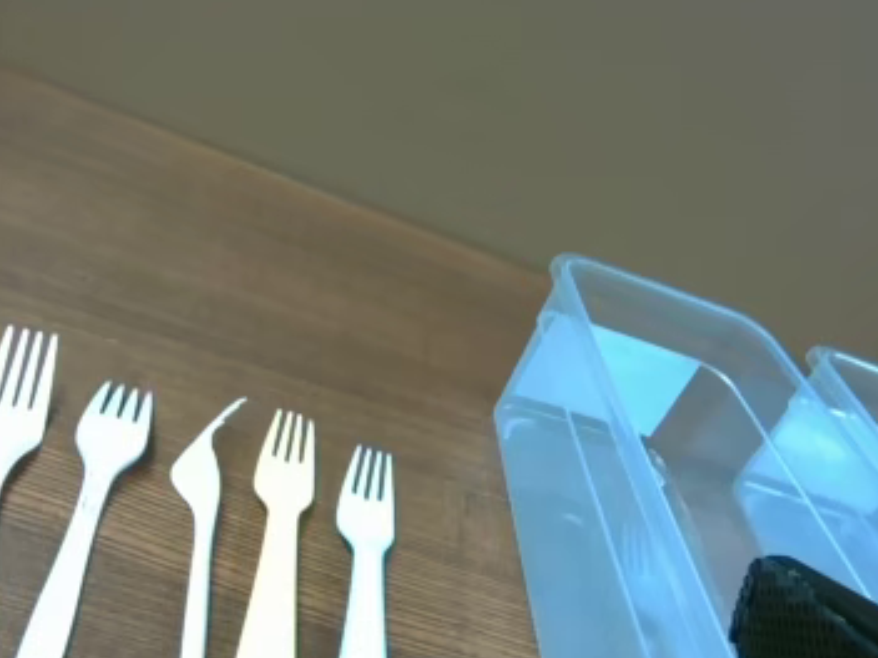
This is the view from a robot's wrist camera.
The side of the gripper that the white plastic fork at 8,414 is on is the left.
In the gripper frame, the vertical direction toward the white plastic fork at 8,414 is down.
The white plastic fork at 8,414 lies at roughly 322 mm from the camera.
